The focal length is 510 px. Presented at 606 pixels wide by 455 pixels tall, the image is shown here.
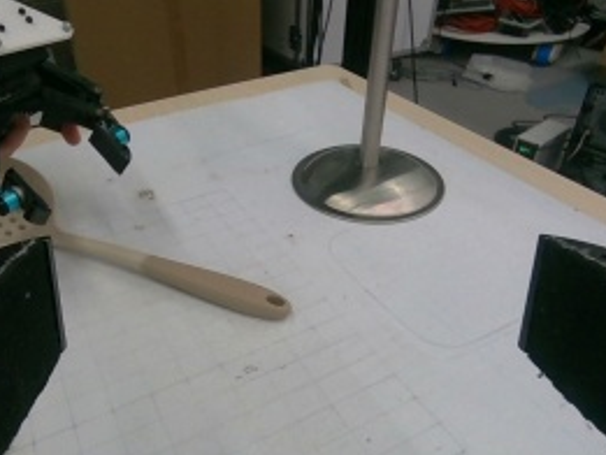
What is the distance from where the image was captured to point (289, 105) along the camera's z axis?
0.673 meters

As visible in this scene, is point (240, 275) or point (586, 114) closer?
point (240, 275)

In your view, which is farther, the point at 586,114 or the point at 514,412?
the point at 586,114

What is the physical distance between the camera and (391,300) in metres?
0.380

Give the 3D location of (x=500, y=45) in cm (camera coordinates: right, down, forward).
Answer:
(113.5, -106.4, 312.8)

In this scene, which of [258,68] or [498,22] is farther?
[498,22]

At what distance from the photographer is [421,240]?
442mm

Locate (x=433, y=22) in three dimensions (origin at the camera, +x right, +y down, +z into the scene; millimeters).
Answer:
(664, -1070, 2748)

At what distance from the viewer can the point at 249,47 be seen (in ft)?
6.940

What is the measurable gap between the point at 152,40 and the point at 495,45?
2132 millimetres

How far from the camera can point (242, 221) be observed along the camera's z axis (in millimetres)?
457

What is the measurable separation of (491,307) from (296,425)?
17.3 cm

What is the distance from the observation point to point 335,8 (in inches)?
70.59

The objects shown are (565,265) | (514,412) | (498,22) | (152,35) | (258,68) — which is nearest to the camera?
(565,265)

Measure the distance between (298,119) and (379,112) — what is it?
18.6cm

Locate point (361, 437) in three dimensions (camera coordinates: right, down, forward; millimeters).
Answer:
(32, 118, 287)

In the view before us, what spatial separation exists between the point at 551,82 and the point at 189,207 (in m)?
2.872

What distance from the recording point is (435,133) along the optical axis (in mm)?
615

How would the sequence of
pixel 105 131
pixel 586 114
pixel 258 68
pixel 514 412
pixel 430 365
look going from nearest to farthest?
pixel 514 412
pixel 430 365
pixel 105 131
pixel 586 114
pixel 258 68

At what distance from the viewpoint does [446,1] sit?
3153mm

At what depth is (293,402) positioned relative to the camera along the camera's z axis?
30.3cm

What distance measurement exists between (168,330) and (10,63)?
0.210m

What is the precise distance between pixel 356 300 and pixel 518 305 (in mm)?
115
